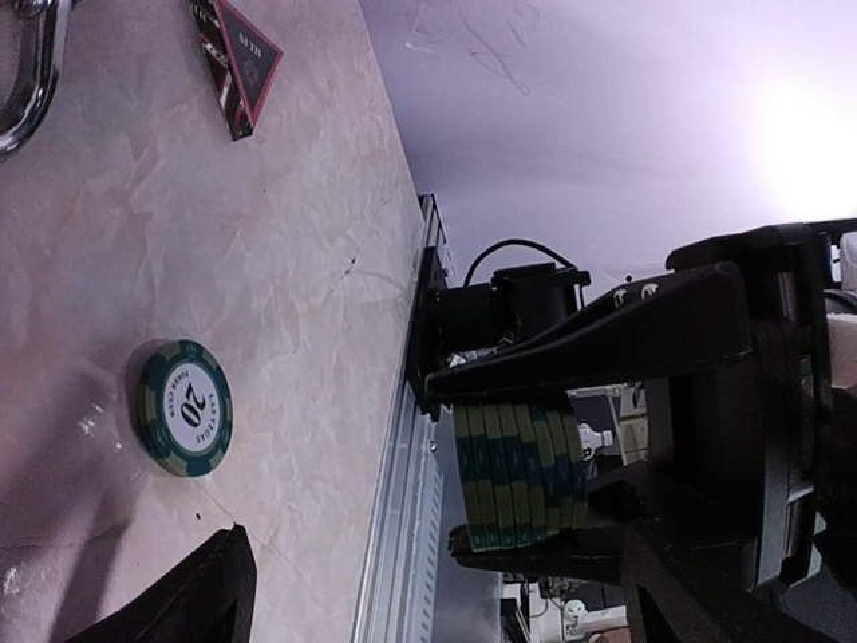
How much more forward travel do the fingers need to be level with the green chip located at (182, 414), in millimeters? 33mm
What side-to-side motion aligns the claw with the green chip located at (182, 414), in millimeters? Left by 70mm
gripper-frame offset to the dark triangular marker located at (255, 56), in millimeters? Left by 77mm / up by 114mm / forward by 145mm
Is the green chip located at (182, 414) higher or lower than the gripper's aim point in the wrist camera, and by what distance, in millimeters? Up by 12mm
